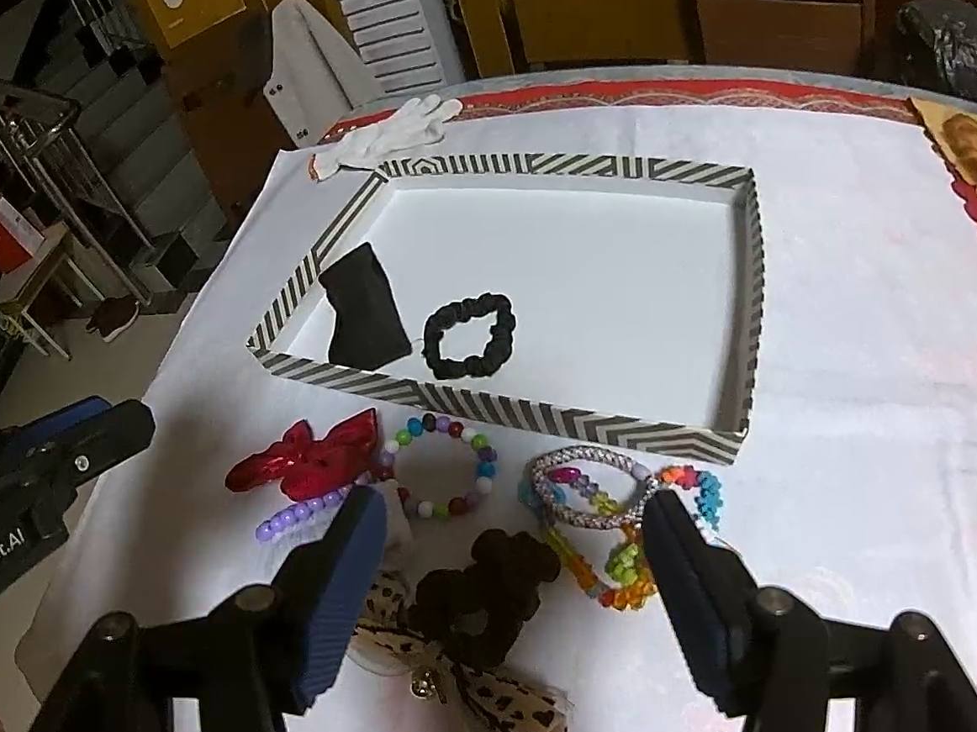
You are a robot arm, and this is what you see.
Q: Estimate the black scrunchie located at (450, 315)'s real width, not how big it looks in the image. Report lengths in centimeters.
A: 5.7
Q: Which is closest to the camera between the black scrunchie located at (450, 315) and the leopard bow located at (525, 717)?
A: leopard bow
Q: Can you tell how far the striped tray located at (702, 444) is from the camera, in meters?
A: 0.237
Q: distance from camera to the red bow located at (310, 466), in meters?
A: 0.251
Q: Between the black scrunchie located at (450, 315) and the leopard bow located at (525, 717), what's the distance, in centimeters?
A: 24.3
